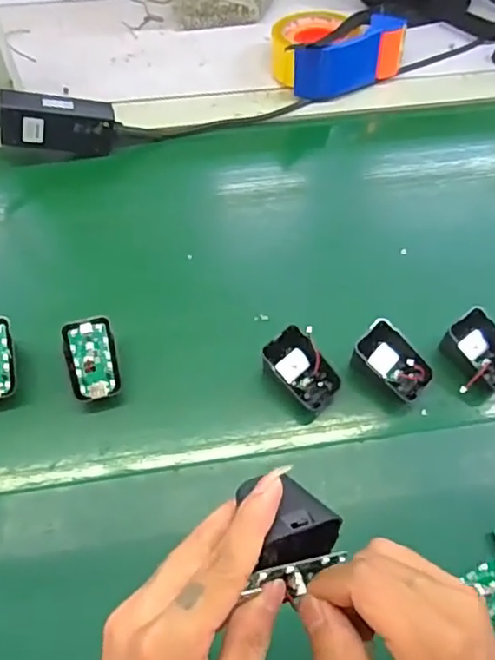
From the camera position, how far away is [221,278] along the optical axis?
2.423 feet

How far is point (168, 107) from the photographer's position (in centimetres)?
68.5

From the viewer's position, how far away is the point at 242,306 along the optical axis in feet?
2.43

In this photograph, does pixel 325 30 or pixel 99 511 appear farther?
pixel 325 30

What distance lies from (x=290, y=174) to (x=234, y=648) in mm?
534

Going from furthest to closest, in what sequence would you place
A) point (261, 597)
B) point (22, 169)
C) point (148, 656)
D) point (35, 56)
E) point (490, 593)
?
point (35, 56)
point (22, 169)
point (490, 593)
point (261, 597)
point (148, 656)

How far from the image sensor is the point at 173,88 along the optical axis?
710mm

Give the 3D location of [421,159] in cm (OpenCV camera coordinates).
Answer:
(20.6, -20.2, 68.0)

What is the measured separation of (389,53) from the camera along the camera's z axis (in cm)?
68.9

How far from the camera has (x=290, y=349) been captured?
0.49 metres

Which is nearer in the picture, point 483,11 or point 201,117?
point 201,117

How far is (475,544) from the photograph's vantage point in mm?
440

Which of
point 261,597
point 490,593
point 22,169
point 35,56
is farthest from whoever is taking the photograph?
point 35,56

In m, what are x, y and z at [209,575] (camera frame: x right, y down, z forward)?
(-0.015, 0.100, 0.232)

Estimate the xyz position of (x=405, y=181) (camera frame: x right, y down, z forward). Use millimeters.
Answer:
(180, -169, 653)

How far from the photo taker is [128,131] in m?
0.64

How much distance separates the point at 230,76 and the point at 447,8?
34.6 cm

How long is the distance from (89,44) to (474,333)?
0.61 m

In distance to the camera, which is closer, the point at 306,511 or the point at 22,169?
the point at 306,511

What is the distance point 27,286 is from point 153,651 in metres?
0.55

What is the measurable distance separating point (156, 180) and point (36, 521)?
43.4 centimetres

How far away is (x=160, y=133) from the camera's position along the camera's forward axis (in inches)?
25.87

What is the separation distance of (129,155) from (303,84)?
227 mm
